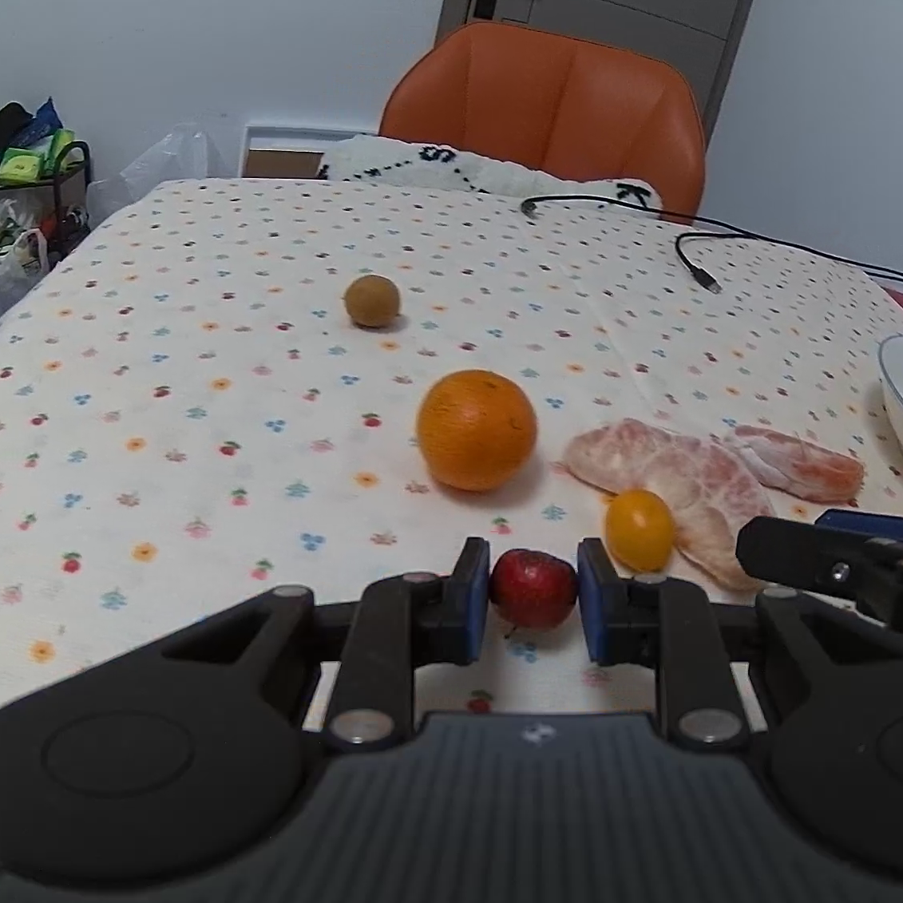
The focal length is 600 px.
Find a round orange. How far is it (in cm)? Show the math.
Location: (474, 423)
Edge pixels: (476, 370), (476, 491)
Size in pixels = 491 − 370 = 121 px
Actual size ≈ 4.1 cm
Depth = focal length × actual size ÷ size in pixels = 600 × 4.1 ÷ 121 = 20.3 cm
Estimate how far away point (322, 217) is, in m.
0.380
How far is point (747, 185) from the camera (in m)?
1.524
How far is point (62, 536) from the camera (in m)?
0.142
